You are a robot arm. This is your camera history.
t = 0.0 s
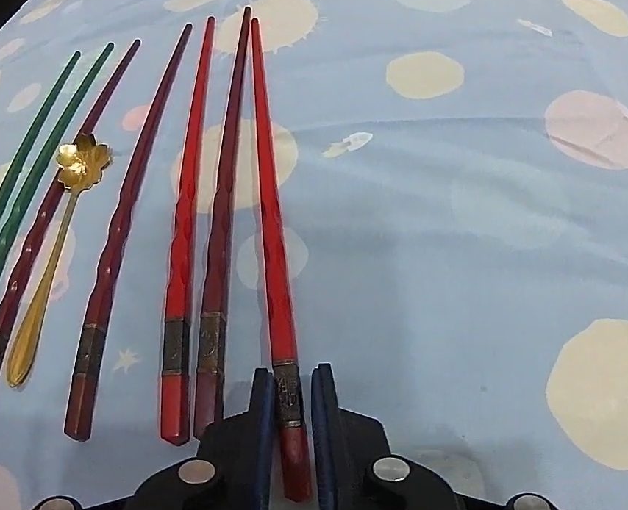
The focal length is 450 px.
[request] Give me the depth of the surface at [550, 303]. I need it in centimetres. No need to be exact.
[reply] Approx. 13 cm.
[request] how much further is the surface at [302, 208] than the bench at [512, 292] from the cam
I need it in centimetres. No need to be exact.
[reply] Approx. 3 cm.
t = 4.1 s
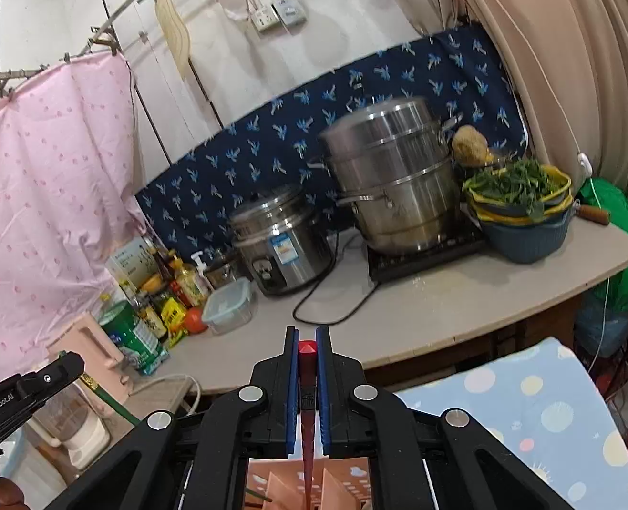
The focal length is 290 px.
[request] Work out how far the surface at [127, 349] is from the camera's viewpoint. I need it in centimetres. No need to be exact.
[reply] Approx. 67 cm.
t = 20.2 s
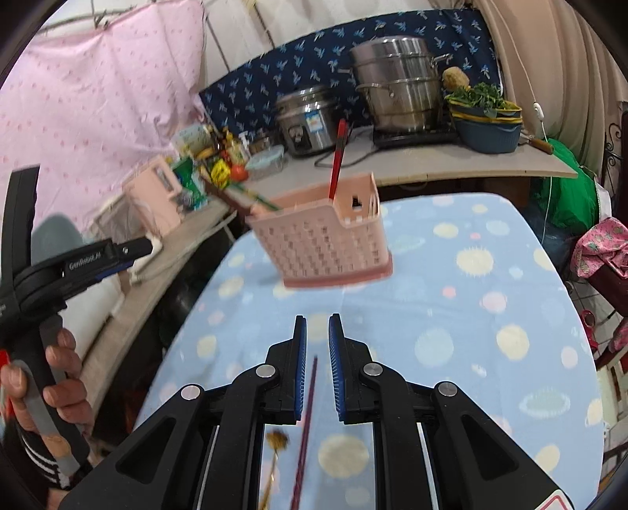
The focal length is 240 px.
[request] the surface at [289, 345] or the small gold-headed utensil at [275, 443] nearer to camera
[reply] The surface at [289, 345].
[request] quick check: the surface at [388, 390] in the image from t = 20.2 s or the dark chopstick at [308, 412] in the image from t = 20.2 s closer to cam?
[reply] The surface at [388, 390] in the image from t = 20.2 s.
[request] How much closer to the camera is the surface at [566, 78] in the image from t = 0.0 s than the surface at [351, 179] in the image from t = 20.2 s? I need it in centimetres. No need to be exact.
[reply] 15 cm.
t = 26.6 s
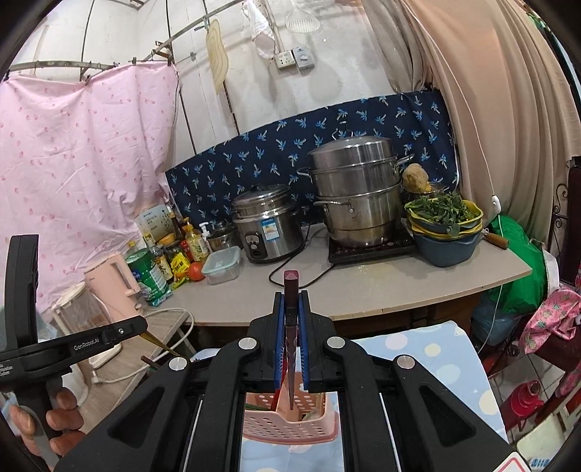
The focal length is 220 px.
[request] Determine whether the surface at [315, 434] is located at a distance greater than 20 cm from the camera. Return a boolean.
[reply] True
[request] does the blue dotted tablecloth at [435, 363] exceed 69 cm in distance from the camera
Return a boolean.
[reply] False
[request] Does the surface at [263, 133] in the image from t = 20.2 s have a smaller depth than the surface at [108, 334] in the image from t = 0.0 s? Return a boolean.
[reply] False
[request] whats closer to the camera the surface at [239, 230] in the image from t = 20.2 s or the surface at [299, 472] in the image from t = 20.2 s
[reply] The surface at [299, 472] in the image from t = 20.2 s.
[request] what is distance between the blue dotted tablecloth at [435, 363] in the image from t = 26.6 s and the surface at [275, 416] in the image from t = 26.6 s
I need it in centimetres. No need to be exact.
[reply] Approx. 31 cm.
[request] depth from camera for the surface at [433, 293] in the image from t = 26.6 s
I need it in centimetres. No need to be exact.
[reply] Approx. 46 cm.
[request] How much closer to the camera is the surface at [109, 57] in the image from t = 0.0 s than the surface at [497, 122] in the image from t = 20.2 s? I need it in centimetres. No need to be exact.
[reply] 15 cm.
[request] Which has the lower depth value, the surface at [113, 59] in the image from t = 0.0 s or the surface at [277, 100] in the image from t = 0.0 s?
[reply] The surface at [277, 100] in the image from t = 0.0 s.
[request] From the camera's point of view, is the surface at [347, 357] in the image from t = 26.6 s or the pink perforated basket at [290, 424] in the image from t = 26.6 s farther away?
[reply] The pink perforated basket at [290, 424] in the image from t = 26.6 s.
